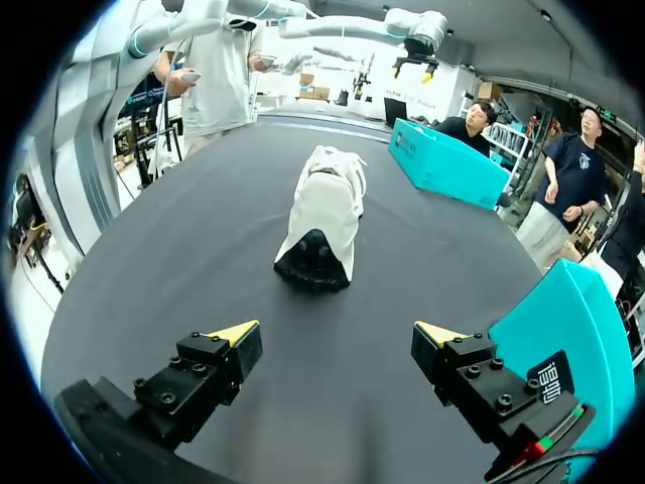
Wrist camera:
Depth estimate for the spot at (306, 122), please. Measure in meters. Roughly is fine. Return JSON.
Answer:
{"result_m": 1.14}
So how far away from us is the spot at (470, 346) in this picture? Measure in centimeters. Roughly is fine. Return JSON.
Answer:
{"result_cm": 7}
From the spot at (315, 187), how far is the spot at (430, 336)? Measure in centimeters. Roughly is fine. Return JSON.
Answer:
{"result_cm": 14}
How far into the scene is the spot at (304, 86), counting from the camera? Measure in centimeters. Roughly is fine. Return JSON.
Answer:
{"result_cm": 333}
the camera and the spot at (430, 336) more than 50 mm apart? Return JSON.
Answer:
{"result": true}
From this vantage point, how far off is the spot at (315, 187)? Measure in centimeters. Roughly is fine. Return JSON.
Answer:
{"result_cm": 18}
